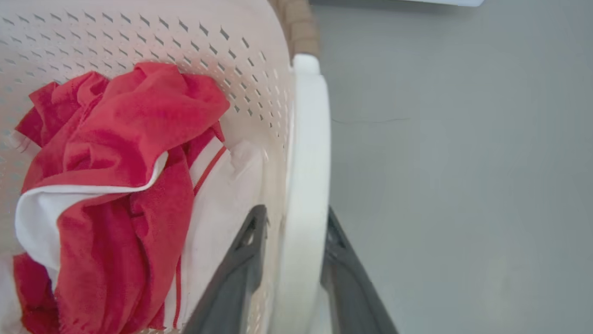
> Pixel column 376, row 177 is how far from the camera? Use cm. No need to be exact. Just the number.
23
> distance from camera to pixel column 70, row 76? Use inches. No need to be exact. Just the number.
7
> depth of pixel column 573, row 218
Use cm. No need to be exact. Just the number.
21
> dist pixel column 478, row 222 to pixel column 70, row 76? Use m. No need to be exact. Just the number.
0.34
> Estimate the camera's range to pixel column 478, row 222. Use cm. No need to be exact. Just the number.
22
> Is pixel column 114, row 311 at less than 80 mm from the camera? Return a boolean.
False
